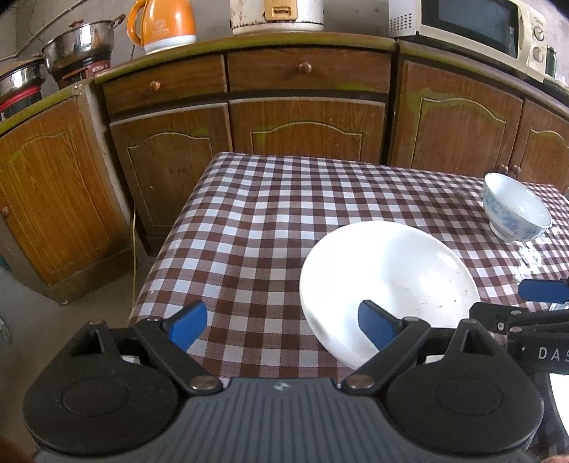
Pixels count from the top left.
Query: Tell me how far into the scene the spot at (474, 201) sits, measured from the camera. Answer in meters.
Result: 0.361 m.
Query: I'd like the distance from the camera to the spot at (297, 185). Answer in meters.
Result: 0.391 m.
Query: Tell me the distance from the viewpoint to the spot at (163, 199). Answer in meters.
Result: 0.738 m.
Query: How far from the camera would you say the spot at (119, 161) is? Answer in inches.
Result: 25.7 in.
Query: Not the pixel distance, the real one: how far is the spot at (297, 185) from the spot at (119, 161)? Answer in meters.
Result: 0.592 m.
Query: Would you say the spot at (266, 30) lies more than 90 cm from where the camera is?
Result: Nope.
